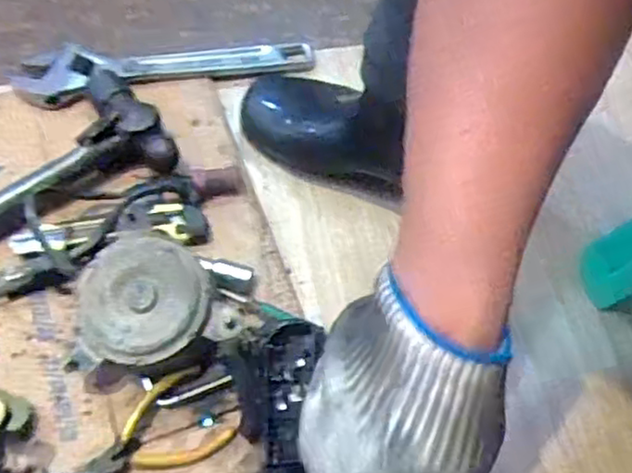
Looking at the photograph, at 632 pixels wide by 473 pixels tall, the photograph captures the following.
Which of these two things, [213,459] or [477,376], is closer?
[477,376]

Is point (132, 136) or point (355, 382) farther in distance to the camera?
point (132, 136)

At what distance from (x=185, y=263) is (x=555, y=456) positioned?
343 millimetres

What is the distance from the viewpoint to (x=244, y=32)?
73.9 centimetres

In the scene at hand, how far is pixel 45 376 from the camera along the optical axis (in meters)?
0.553

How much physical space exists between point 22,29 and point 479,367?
61.4 cm

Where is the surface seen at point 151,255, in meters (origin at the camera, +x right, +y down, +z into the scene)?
(-0.124, 0.015, 0.524)

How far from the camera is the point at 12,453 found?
52.1cm

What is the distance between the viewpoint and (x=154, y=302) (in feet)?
1.708

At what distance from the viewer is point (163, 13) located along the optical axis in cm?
73.4

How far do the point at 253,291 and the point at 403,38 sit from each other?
24.3 cm

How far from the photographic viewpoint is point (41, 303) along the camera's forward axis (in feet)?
1.889

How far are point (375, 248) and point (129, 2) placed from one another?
376 millimetres

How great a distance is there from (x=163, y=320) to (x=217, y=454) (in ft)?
0.390

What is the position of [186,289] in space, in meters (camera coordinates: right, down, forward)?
(-0.097, 0.039, 0.521)

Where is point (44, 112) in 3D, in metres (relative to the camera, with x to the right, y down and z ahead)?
(-0.254, -0.116, 0.649)

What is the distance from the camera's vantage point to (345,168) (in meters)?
0.642

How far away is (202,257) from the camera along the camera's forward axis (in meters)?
0.604

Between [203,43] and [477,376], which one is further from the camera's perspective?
[203,43]

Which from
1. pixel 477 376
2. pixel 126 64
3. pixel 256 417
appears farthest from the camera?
pixel 126 64

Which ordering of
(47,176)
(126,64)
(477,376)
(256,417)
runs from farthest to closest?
1. (126,64)
2. (47,176)
3. (256,417)
4. (477,376)

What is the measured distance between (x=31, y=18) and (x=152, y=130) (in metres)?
0.214

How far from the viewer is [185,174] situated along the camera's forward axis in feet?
2.057
